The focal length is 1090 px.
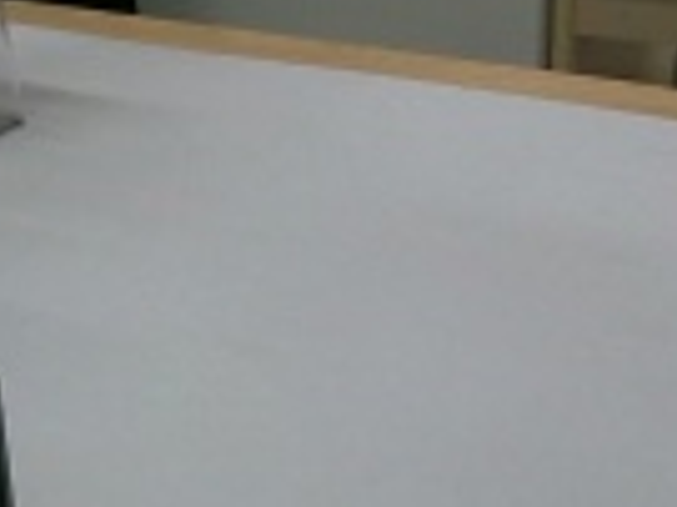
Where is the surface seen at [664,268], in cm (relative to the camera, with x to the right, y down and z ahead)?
(10.1, 0.5, 33.3)

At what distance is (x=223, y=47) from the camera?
625mm

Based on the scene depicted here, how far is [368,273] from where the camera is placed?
340mm

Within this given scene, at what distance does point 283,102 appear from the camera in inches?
18.91

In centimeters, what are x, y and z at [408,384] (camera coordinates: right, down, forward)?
(1.9, 3.5, 28.7)

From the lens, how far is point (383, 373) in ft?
0.95

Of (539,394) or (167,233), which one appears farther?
(167,233)

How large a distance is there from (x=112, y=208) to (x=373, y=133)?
0.11 m

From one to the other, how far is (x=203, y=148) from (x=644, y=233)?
17.8cm

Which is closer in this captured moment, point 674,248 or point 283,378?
point 283,378

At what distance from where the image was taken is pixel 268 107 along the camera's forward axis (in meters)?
0.48

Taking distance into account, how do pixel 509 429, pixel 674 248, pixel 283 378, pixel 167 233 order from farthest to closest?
pixel 167 233 > pixel 674 248 > pixel 283 378 > pixel 509 429

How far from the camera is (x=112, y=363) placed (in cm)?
30.4

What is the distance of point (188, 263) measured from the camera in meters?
0.35

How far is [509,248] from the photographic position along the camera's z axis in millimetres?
350

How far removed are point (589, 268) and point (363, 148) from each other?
4.89 inches

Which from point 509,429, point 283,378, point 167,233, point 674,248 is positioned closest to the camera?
point 509,429

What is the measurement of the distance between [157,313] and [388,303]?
6.8 cm

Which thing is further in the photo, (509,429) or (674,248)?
(674,248)

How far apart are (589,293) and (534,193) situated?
0.07 meters

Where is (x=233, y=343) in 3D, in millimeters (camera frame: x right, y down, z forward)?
(-29, 26, 309)

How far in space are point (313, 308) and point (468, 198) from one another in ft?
0.29

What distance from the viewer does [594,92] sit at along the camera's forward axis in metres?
0.54
